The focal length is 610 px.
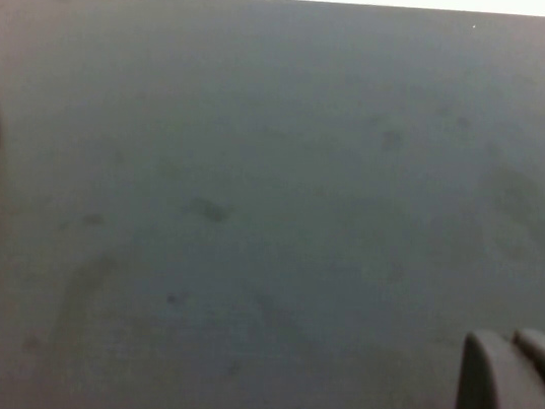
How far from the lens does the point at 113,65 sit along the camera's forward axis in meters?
0.430

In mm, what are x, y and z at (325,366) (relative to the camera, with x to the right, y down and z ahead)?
(23, 71, 270)

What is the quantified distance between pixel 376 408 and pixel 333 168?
0.155 m

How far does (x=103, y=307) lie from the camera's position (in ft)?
0.924

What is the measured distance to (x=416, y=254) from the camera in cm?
32.5

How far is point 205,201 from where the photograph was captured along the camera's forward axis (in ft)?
1.113

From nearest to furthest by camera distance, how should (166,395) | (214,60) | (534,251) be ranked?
(166,395) < (534,251) < (214,60)

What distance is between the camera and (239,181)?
355 millimetres

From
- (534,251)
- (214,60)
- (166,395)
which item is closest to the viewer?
(166,395)

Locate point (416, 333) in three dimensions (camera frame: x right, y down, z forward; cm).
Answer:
(6.7, 6.0, 28.8)

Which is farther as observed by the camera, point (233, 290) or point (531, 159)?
point (531, 159)

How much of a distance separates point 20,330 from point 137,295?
2.04 inches

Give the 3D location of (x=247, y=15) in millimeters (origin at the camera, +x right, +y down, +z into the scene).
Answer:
(-21, -155, 507)

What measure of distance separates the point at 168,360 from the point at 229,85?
0.221m

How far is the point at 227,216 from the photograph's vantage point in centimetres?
33.2

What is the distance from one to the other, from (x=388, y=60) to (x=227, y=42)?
123 mm

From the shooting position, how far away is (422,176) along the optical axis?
37.5 cm

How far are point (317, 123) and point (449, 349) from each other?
17.8cm

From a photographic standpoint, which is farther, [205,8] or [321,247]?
[205,8]

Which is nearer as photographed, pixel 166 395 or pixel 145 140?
pixel 166 395

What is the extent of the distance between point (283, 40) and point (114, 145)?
18.2cm

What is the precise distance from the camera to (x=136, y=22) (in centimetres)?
47.8

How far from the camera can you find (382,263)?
12.53 inches
